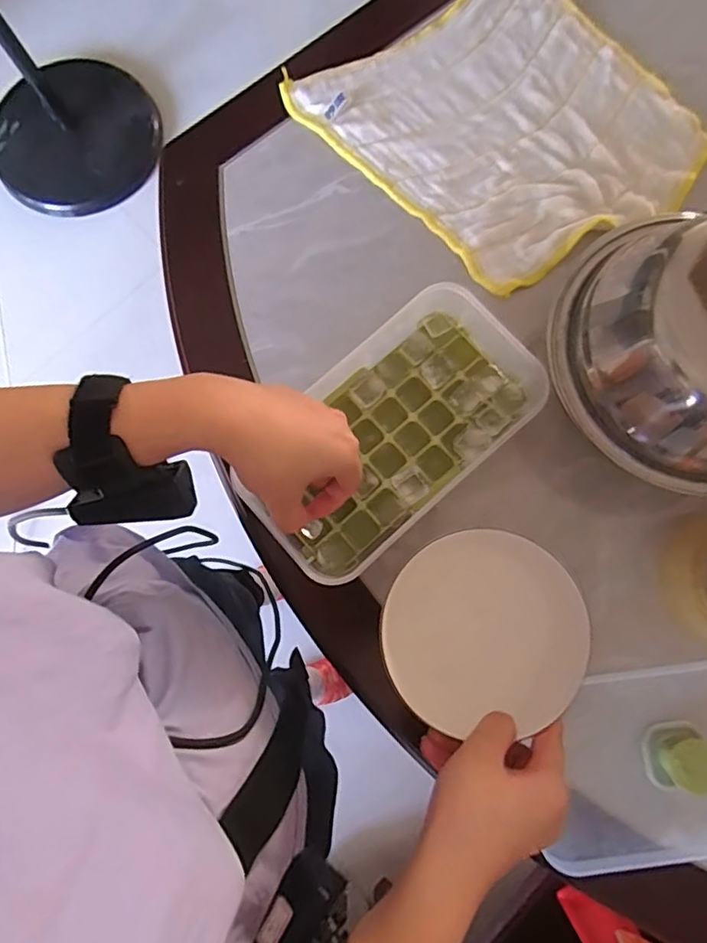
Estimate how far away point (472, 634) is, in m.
0.348
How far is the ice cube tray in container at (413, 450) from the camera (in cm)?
41.2
